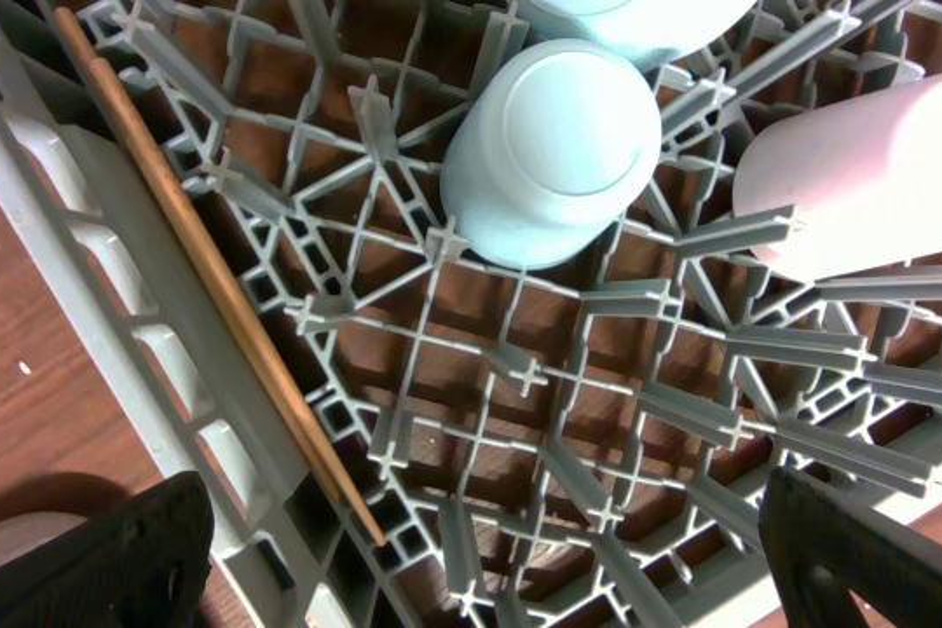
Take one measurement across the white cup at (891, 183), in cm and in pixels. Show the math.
Real size ≈ 6.3 cm
Edges: (869, 95), (910, 259)
Size in the image = √((910 - 869)² + (259 - 95)²) = 169 px
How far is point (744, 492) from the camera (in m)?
0.284
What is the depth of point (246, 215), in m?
0.252
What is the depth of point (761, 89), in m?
0.276
